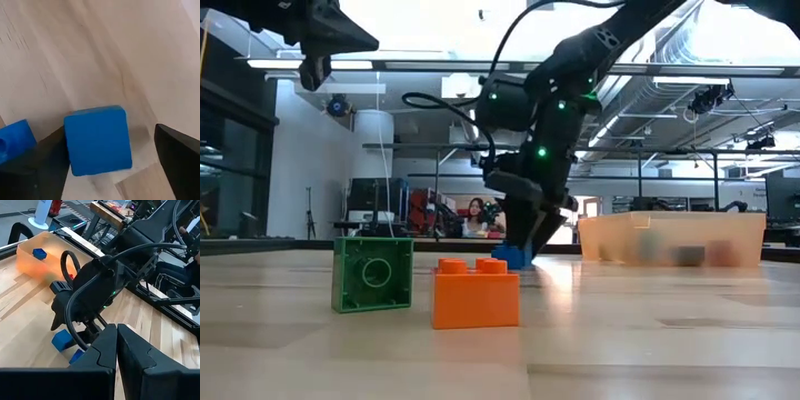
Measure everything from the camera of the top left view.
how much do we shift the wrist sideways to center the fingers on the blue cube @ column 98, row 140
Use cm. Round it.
Left: 1cm
